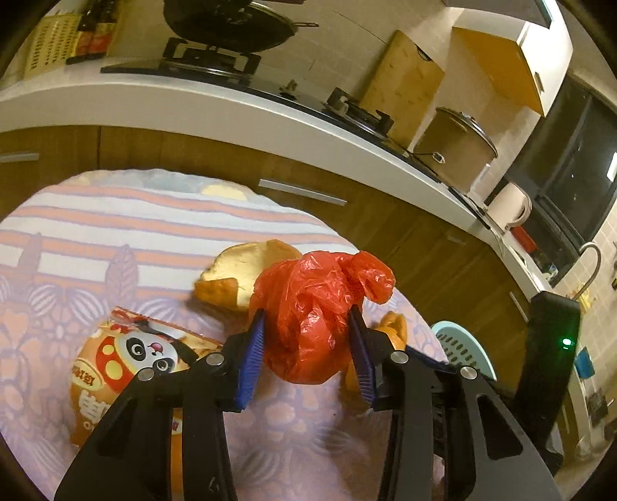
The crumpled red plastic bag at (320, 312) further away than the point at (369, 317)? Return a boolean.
False
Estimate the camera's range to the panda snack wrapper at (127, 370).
8.5 centimeters
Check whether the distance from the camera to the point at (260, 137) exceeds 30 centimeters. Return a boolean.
False
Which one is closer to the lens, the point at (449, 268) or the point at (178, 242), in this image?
The point at (178, 242)
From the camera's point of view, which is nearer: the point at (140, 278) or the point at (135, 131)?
The point at (140, 278)
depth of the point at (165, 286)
15.3 centimeters
